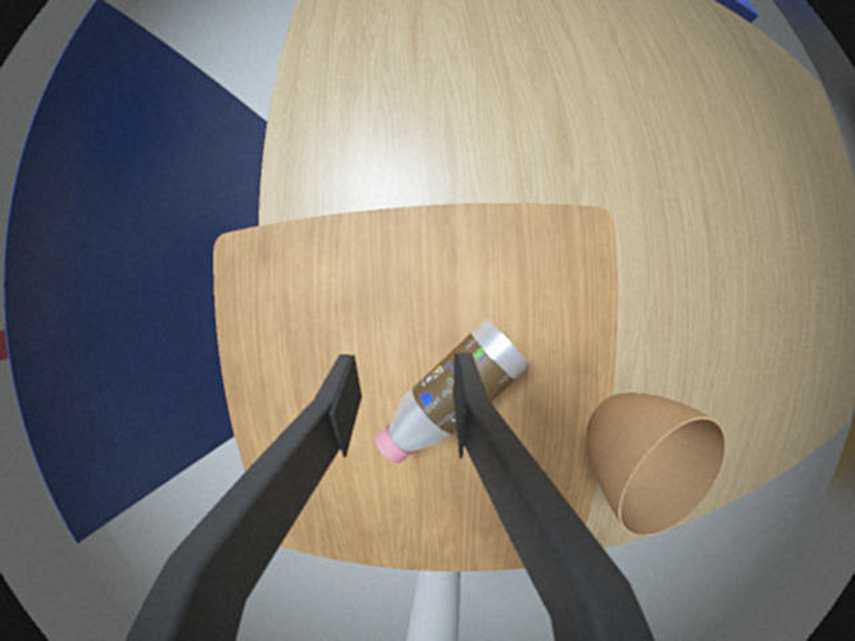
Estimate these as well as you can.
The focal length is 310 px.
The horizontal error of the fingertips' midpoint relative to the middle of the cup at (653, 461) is 188 millimeters.
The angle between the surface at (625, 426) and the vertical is 5 deg.
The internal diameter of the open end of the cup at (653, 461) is 90 millimeters.
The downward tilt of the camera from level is 82 deg.
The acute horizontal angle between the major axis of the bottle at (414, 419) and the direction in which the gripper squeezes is 44 deg.
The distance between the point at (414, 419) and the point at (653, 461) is 214 millimeters.
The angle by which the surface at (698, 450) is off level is 86 deg.
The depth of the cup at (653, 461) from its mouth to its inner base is 94 millimeters.
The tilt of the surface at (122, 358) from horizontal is 90 deg.
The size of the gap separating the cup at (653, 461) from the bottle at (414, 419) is 75 millimeters.
